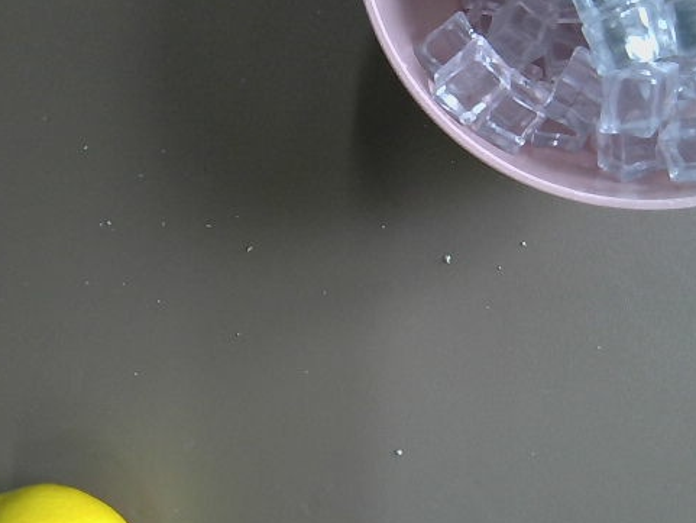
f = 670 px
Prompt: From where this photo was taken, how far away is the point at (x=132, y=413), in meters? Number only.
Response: 0.359

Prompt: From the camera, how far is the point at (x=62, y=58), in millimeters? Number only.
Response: 344

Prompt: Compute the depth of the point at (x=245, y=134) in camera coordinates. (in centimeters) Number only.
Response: 33.7

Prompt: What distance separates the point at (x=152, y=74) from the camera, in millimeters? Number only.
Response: 339

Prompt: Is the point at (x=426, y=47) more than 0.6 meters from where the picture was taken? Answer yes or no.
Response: No

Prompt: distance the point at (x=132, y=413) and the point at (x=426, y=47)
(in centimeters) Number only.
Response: 23.8

